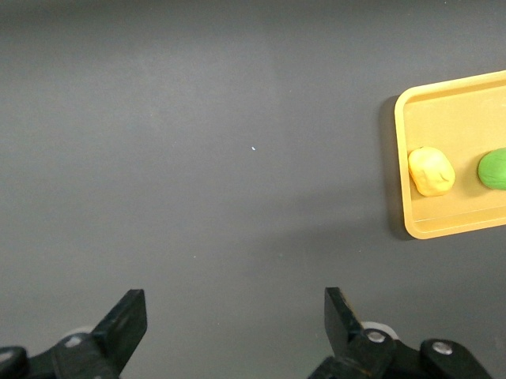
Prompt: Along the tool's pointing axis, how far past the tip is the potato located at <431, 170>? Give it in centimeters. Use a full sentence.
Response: In the gripper's forward direction, the gap from the tips to the potato located at <431, 170> measures 33.3cm.

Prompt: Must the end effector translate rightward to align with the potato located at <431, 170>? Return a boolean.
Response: true

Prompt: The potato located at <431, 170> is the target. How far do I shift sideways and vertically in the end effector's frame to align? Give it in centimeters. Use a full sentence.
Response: Aligning the claw with the potato located at <431, 170> in gripper coordinates takes 29.2cm to the right and 7.0cm up.

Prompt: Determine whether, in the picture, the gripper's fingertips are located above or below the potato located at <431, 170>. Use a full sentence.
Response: In the picture, the gripper's fingertips are below the potato located at <431, 170>.

